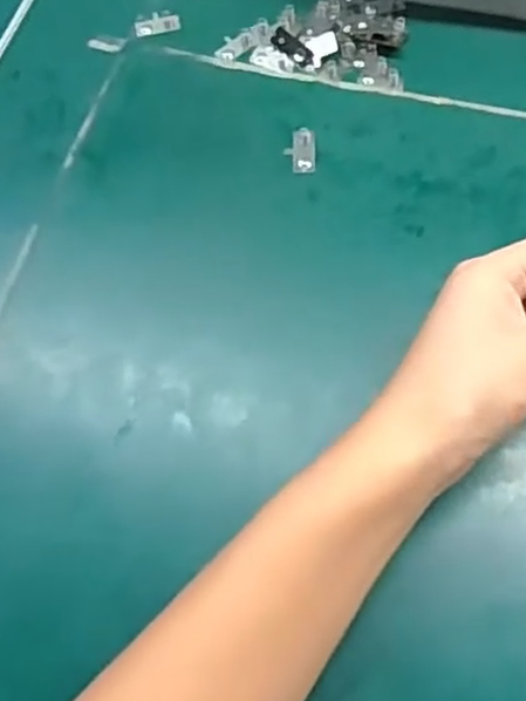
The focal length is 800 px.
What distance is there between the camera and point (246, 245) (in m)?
0.439

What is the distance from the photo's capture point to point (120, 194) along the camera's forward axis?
462 millimetres

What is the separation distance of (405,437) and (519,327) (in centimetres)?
6.4

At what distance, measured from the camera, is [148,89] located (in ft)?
1.585

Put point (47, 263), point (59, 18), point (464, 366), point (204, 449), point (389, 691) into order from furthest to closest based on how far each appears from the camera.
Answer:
point (59, 18), point (47, 263), point (204, 449), point (389, 691), point (464, 366)

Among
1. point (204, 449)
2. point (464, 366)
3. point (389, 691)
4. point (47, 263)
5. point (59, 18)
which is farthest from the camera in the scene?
point (59, 18)

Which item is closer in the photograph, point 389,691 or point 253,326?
point 389,691

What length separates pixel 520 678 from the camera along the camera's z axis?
35.0 cm

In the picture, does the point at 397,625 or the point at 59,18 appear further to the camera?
the point at 59,18

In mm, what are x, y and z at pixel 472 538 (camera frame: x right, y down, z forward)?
(95, 83, 368)

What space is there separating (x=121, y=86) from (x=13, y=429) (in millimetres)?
217

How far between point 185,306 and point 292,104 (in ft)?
0.473

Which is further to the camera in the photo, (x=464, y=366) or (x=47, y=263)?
(x=47, y=263)

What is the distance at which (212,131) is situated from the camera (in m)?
0.472

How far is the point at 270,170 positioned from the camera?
0.456 metres

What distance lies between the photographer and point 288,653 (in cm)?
31.2

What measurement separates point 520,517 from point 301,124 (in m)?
0.249

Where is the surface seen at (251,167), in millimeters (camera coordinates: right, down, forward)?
(-7, -108, 459)

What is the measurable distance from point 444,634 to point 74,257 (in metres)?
0.265

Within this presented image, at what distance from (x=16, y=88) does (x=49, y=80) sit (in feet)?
0.067

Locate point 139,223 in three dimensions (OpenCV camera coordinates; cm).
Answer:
(-7.0, -7.3, 45.2)

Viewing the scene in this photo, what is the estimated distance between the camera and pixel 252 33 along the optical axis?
19.22 inches

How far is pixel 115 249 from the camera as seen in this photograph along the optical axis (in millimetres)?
446
